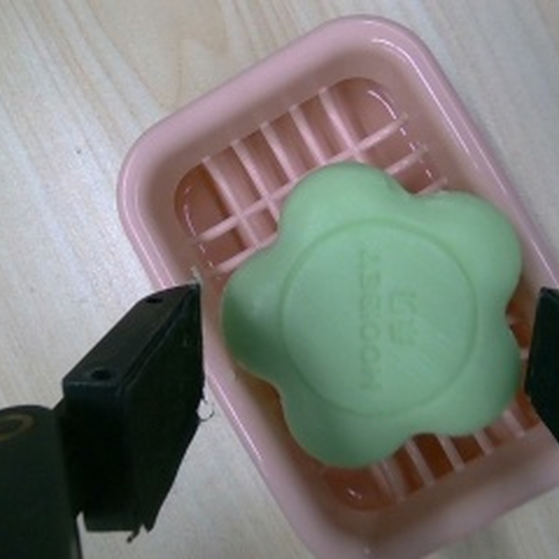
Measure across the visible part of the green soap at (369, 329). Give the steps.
True size ≈ 6.0 cm
Endpoints: (367, 462), (373, 169)
Apparent size = sqrt((373 - 367)^2 + (462 - 169)^2) = 293 px
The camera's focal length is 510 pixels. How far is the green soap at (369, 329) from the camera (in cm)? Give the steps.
Depth = focal length * true size / apparent size = 510 * 6.0 / 293 = 10.4 cm
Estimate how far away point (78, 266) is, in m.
0.156
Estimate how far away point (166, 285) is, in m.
0.120
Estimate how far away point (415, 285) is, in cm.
9.9
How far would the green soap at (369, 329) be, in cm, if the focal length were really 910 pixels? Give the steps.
Depth = focal length * true size / apparent size = 910 * 6.0 / 293 = 18.6 cm
